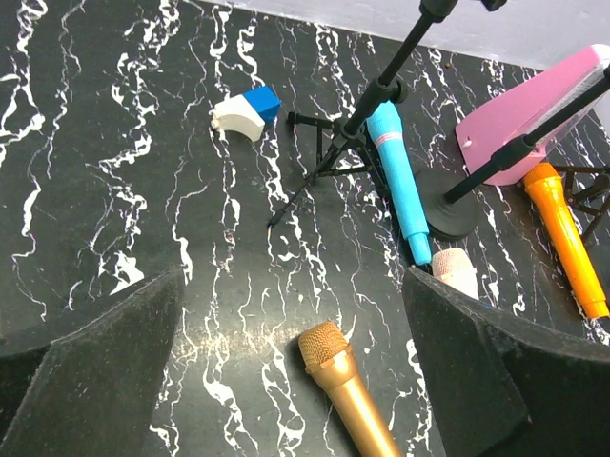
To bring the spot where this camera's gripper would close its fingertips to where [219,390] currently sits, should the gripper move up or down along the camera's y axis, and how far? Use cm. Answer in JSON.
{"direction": "down", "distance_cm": 12.7}

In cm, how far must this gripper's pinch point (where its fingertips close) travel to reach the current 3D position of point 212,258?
25.4

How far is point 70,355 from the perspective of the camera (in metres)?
0.074

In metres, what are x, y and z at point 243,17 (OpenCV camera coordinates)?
(-0.081, -0.319, 0.551)

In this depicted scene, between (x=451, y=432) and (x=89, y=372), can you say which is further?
(x=451, y=432)

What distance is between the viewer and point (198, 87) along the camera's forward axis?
1.550 ft

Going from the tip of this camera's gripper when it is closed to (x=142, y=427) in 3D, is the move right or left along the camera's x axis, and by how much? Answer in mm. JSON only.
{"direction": "left", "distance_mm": 45}

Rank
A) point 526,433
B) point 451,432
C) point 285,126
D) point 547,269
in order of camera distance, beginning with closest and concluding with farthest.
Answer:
point 526,433
point 451,432
point 285,126
point 547,269

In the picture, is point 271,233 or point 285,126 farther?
point 285,126

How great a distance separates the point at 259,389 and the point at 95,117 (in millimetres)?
340

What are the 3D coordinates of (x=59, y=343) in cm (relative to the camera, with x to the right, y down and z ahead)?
(-4.8, 2.2, 7.4)

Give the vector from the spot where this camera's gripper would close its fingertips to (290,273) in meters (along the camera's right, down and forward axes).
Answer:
(-0.007, 0.028, 0.258)

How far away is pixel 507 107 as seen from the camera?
0.511m

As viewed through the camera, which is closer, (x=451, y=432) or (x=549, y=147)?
(x=451, y=432)

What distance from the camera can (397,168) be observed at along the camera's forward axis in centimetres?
47.8

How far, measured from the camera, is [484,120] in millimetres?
542

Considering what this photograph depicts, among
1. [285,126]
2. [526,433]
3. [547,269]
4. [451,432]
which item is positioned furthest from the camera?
[547,269]

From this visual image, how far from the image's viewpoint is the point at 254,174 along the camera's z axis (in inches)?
17.52

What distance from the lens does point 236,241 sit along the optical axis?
0.404m

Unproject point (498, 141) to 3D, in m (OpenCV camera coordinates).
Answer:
(0.281, -0.127, 0.520)

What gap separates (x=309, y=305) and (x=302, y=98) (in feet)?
0.955

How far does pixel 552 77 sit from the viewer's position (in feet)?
1.507

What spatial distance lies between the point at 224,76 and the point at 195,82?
0.041 metres

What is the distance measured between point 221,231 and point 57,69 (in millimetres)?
268

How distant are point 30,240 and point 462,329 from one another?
1.246 feet

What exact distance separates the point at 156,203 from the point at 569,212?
1.860ft

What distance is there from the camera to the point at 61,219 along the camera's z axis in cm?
35.7
